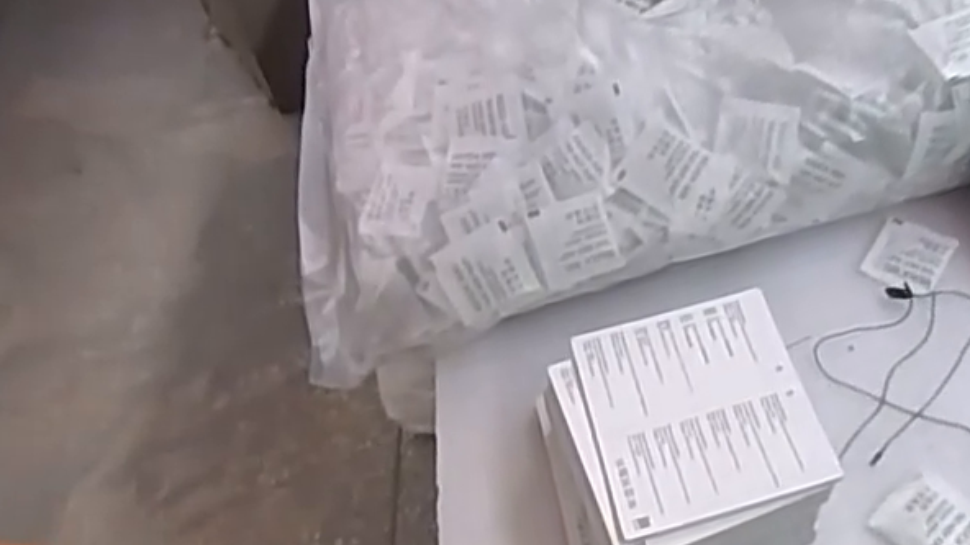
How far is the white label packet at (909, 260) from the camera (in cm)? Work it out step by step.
Edge pixels: (874, 239), (943, 274)
Physical span: about 4.2 cm
Apparent span = sqrt((943 - 874)^2 + (274 - 239)^2) = 77 px
Focal length: about 1000 px
Depth = focal length * physical span / apparent span = 1000 * 4.2 / 77 = 54.5 cm
